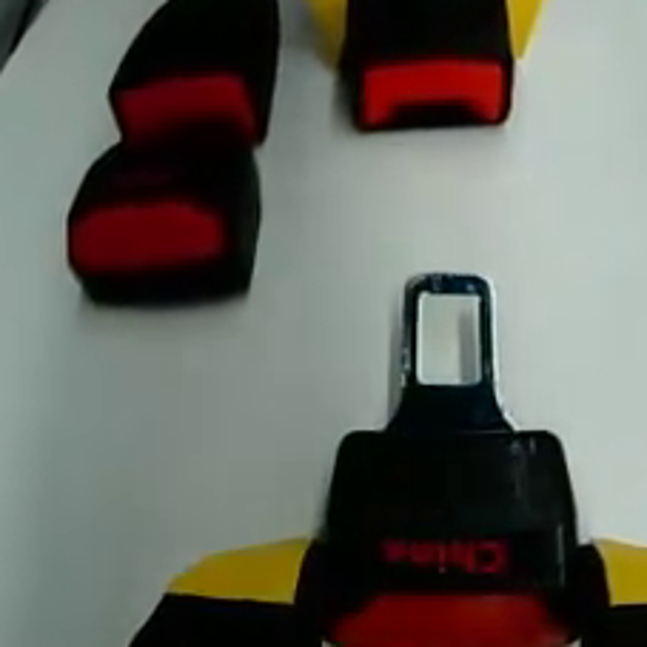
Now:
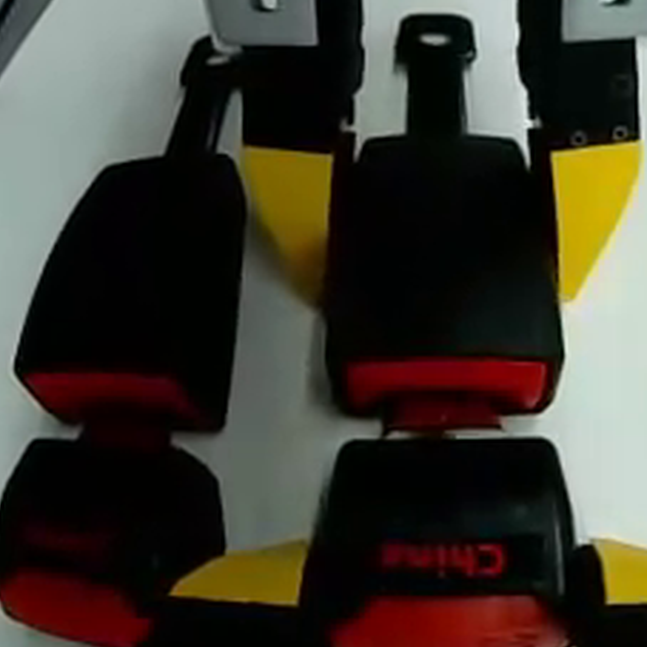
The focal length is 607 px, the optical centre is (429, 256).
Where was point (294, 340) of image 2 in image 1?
[320, 92]
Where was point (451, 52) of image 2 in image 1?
out of view
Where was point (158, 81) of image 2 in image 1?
out of view
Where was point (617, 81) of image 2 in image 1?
out of view
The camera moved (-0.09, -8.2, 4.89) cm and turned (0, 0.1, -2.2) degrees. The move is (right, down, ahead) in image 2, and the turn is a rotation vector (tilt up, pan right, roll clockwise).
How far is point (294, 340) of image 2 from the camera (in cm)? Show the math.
Same point in image 1: (320, 92)
Lens distortion: too large to triangulate
Depth ≈ 16.2 cm
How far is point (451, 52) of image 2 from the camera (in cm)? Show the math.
Same point in image 1: out of view, so can't triangulate
Depth ≈ 20.4 cm
